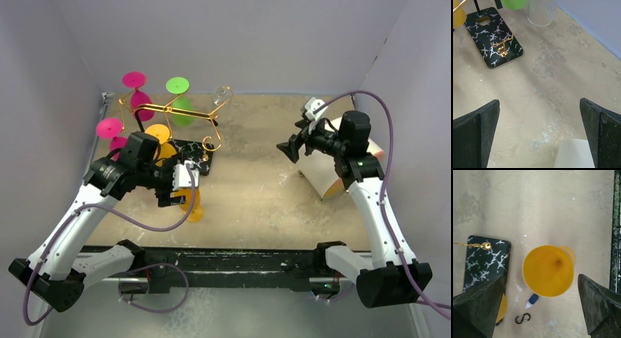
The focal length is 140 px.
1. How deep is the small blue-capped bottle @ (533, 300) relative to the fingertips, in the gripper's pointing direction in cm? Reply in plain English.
Looks like 8.1 cm.
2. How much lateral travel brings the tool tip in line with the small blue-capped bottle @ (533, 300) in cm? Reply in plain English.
It's 3.5 cm left.
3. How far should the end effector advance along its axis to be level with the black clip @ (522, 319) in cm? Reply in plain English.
Around 5.1 cm forward.
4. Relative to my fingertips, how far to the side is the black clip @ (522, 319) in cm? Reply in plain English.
Maybe 7.0 cm left.
